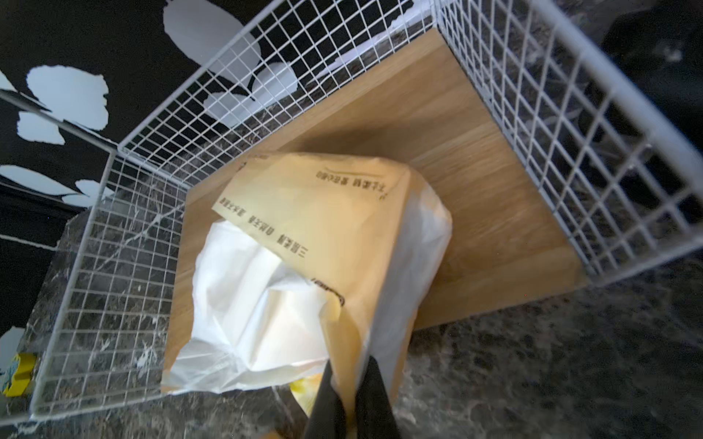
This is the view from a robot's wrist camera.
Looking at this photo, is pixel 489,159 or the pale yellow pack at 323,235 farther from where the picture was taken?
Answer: Pixel 489,159.
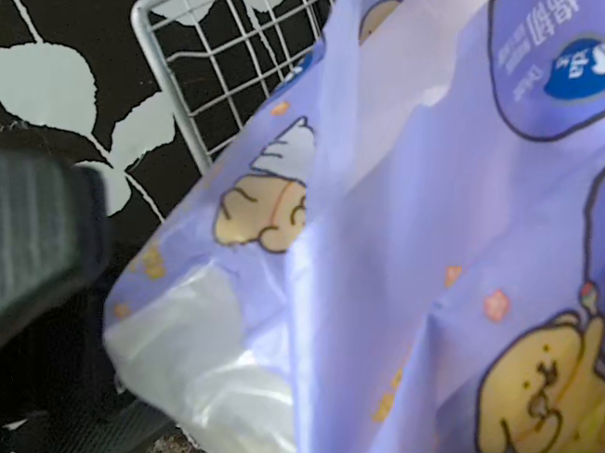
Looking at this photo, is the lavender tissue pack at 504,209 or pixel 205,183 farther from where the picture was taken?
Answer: Pixel 205,183.
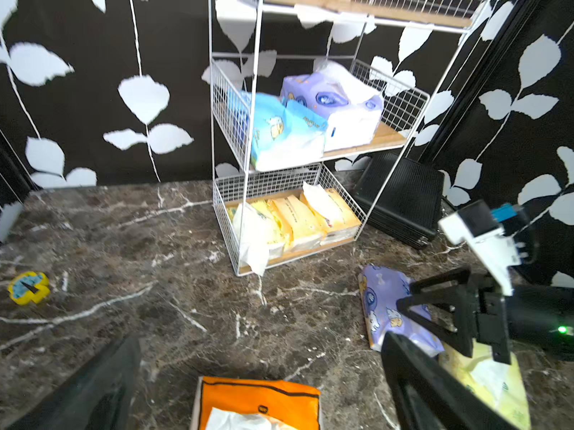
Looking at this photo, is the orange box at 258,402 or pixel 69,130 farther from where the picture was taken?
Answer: Pixel 69,130.
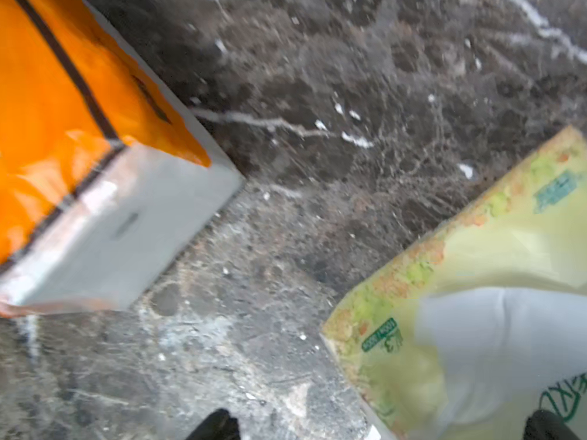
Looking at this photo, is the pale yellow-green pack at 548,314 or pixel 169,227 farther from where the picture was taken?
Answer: Pixel 169,227.
